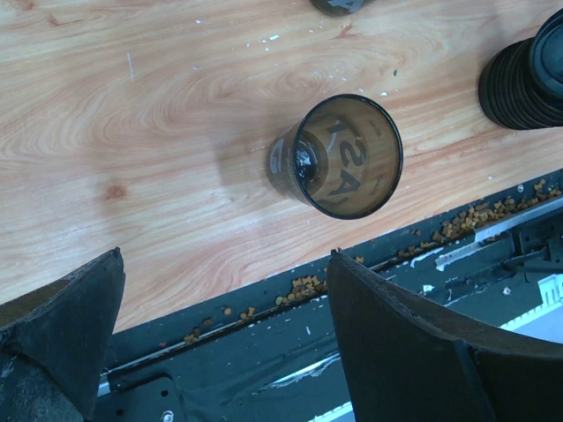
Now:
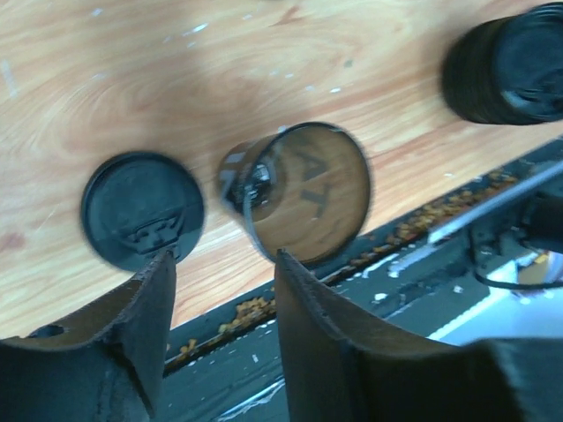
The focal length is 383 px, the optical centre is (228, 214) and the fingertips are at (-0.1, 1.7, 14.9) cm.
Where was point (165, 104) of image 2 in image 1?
[244, 94]
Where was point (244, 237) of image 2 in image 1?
[303, 212]
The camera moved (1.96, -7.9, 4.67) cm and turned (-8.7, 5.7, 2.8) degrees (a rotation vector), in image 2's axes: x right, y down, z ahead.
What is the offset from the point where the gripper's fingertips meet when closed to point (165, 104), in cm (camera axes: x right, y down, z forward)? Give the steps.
Same point in image 1: (244, 94)
Lens distortion: small
With the camera's turn undone = (244, 94) rotated by (8.7, -5.7, -2.8) degrees = (198, 26)
Disparity in y = 26 - 104 = -78 px
Pixels from centre = 26 - 214 = -188 px
Depth = (focal length × move down - pixels from centre × move ahead) / disparity = (383 × (-7.9) - (-188) × 4.67) / (-78) = (-3025.7 - (-877.96)) / (-78) = -2147.74 / (-78) = 27.5 cm
Right of the camera = (x - centre x) × depth / focal length = (165 - 228) × 27.5 / 383 = -4.5 cm
Down from the camera = (y - centre y) × depth / focal length = (104 - 214) × 27.5 / 383 = -7.9 cm
From the fingertips = (right, down, depth) - fingertips = (-4.5, -7.9, 27.5) - (-0.1, 1.7, 14.9) = (-4.4, -9.6, 12.6) cm
Would closing now pinch that exact spot? no
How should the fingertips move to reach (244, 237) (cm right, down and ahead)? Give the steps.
Same point in image 1: (303, 212)
Lens distortion: small
With the camera's turn undone = (303, 212) rotated by (8.7, -5.7, -2.8) degrees = (263, 151)
Disparity in y = 151 - 237 = -86 px
Pixels from centre = 151 - 214 = -63 px
Depth = (focal length × move down - pixels from centre × move ahead) / disparity = (383 × (-7.9) - (-63) × 4.67) / (-86) = (-3025.7 - (-294.21)) / (-86) = -2731.49 / (-86) = 31.8 cm
Right of the camera = (x - centre x) × depth / focal length = (244 - 228) × 31.8 / 383 = 1.3 cm
Down from the camera = (y - centre y) × depth / focal length = (237 - 214) × 31.8 / 383 = 1.9 cm
From the fingertips = (right, down, depth) - fingertips = (1.3, 1.9, 31.8) - (-0.1, 1.7, 14.9) = (1.4, 0.2, 16.9) cm
Would closing now pinch that exact spot? no
